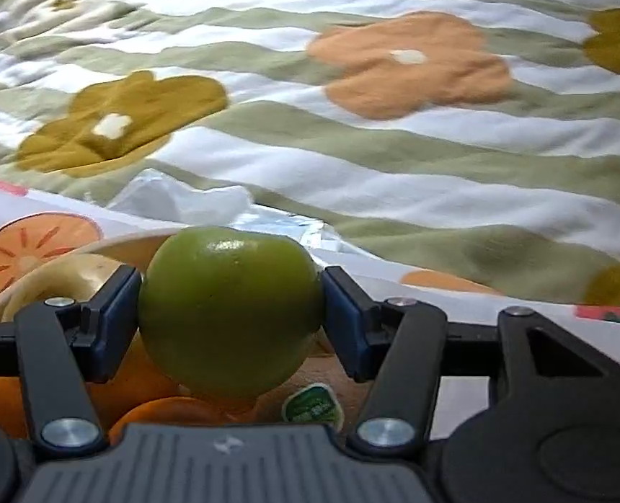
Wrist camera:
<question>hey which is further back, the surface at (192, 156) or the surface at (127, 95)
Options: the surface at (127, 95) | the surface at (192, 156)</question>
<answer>the surface at (127, 95)</answer>
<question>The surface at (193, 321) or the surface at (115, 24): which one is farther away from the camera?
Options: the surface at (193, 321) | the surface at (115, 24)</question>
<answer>the surface at (115, 24)</answer>
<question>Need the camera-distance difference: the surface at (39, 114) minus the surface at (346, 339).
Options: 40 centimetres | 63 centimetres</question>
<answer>63 centimetres</answer>
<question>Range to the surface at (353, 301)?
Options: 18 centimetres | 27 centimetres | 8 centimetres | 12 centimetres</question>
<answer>12 centimetres</answer>
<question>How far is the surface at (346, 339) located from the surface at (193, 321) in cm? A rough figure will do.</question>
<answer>4 centimetres.</answer>
